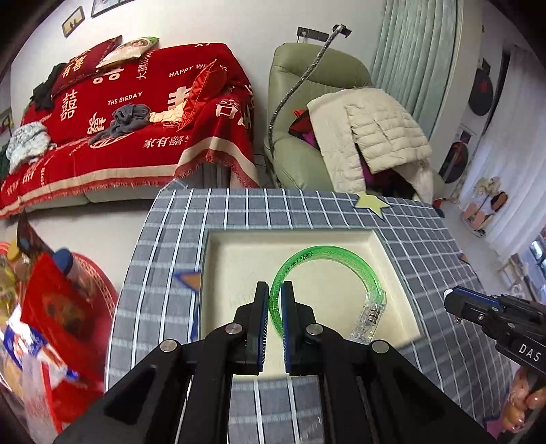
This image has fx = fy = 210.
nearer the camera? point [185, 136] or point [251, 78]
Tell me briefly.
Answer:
Of point [185, 136] and point [251, 78], the one in front from the camera's view is point [185, 136].
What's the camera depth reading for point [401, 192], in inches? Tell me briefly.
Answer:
The distance between the lens and point [401, 192] is 28.8 inches.
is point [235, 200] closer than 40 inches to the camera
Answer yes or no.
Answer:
yes
